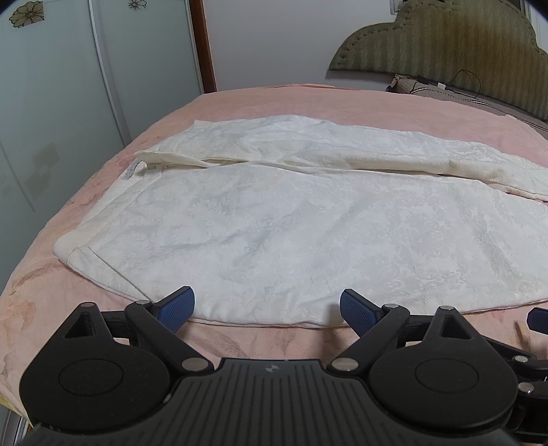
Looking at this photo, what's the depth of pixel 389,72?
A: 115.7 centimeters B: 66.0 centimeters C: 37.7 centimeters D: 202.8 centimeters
A
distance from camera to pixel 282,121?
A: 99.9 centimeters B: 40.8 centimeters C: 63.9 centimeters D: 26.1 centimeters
B
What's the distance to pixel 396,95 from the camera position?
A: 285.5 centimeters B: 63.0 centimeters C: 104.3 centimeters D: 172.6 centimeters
B
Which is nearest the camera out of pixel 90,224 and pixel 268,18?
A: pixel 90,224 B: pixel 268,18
A
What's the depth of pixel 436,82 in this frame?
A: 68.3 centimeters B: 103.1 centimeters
B
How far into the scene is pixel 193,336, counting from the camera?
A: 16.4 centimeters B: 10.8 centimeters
A
